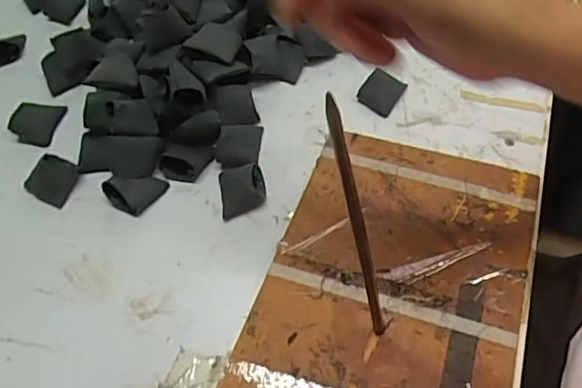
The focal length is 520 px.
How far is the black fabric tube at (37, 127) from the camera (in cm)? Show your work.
Edges: (9, 120), (61, 120)
Actual size ≈ 4.8 cm
Apparent size = 61 - 9 = 52 px
Distance = focal length * actual size / apparent size = 520 * 4.8 / 52 = 48.0 cm
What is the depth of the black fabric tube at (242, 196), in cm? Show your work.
Edges: (242, 165), (242, 215)
Actual size ≈ 4.0 cm
Apparent size = 215 - 165 = 50 px
Distance = focal length * actual size / apparent size = 520 * 4.0 / 50 = 41.6 cm
